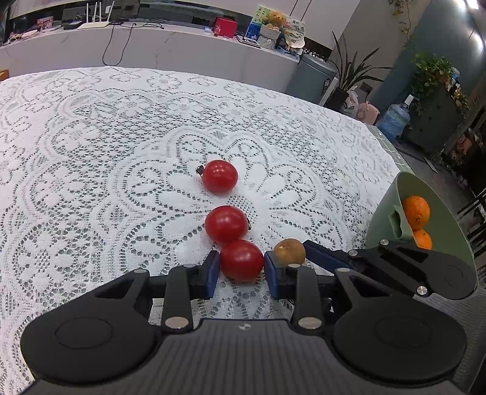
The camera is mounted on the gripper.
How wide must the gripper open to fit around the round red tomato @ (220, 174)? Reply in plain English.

The round red tomato @ (220, 174) measures 3.2 centimetres across.

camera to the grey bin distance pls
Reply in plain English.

In this image, the depth of the grey bin is roughly 120.2 centimetres.

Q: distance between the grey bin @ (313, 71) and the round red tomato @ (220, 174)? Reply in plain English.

Between the grey bin @ (313, 71) and the round red tomato @ (220, 174), the distance is 135.9 centimetres.

